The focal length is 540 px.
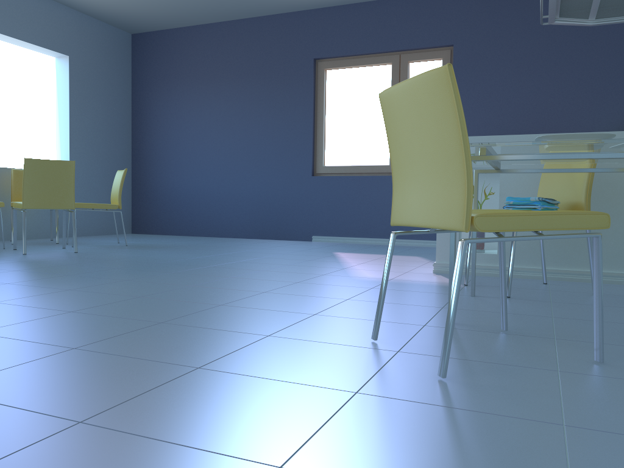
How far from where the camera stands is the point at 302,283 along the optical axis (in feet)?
8.86

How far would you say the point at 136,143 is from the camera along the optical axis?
22.3 ft

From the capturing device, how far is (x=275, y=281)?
2.75m

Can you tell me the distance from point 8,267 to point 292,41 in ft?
12.8

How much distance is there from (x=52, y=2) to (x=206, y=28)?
1628mm

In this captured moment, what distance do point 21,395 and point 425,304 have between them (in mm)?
1483

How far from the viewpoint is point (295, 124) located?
5.93m

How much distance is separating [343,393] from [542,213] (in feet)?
2.06

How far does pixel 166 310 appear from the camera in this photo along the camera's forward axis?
6.38 feet

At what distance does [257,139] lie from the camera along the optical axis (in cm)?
612

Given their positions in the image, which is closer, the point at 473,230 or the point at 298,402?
the point at 298,402

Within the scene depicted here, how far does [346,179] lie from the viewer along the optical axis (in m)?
5.73

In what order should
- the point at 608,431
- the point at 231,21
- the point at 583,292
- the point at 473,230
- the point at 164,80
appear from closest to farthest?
1. the point at 608,431
2. the point at 473,230
3. the point at 583,292
4. the point at 231,21
5. the point at 164,80

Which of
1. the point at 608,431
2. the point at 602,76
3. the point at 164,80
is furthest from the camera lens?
the point at 164,80

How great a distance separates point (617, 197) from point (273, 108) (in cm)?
398

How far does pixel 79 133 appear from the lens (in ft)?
19.9

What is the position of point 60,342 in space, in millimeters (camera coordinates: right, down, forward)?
(-688, 296, 1479)

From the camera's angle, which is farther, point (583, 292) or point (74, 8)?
point (74, 8)

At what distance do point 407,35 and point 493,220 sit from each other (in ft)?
15.3

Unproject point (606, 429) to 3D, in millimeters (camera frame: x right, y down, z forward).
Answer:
(515, 343, 946)

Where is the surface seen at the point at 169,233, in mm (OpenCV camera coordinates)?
(-1760, -4, 6654)

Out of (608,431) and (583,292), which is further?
(583,292)

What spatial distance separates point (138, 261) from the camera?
3.61 meters
